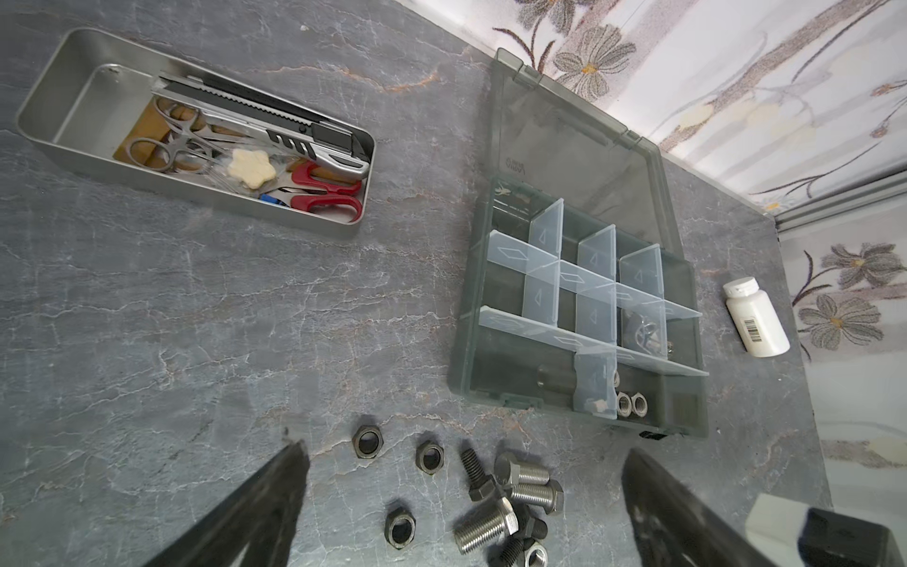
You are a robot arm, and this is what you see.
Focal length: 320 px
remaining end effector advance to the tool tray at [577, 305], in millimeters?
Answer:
Roughly 248 millimeters
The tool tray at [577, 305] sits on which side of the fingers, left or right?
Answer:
Right
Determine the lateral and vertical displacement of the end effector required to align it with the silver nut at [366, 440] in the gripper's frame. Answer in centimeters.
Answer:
Left: 7.3 centimeters, then down: 12.5 centimeters
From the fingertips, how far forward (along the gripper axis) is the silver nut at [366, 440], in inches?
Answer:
Roughly 4.1 inches
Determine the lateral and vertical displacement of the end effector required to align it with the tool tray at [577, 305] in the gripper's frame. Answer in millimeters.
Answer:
Right: 133 millimeters, then down: 100 millimeters
